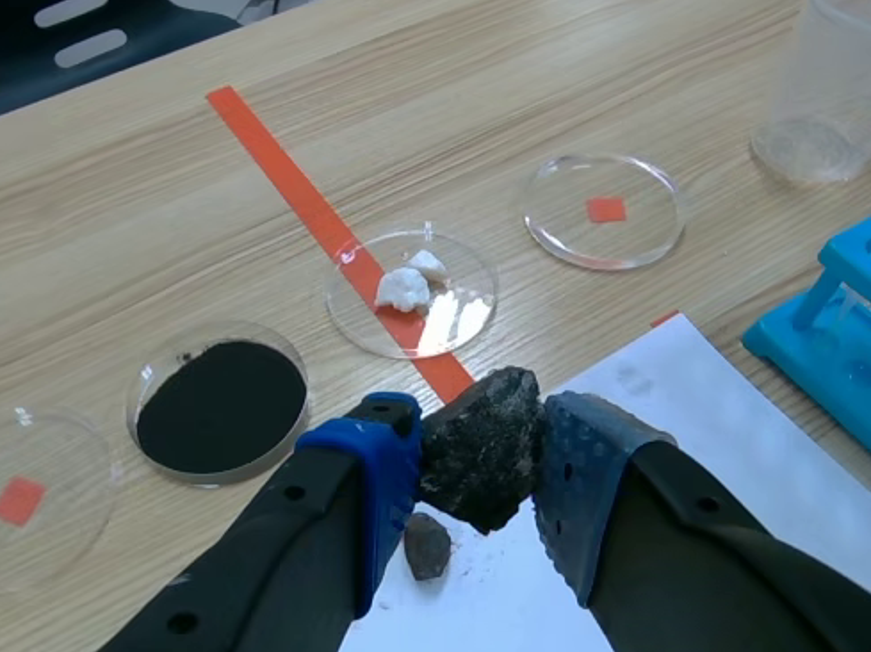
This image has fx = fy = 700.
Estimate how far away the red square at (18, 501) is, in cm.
30.6
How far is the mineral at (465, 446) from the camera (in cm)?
14.4
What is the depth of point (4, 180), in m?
0.428
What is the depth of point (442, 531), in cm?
28.4
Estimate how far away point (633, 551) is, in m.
0.111
